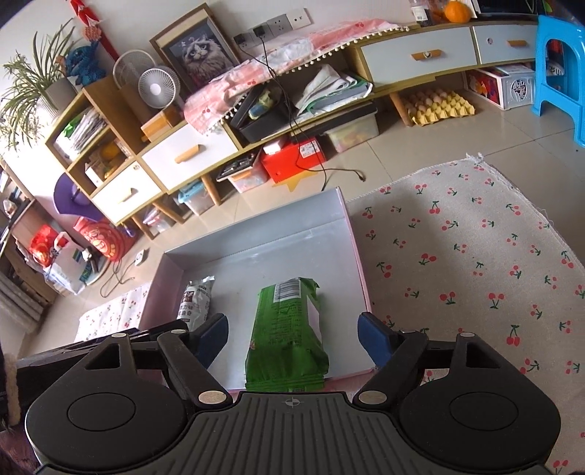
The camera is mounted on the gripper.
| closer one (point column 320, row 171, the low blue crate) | not visible |
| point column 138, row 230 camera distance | 50 inches |
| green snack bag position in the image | column 289, row 329 |
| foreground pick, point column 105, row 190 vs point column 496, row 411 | point column 496, row 411 |
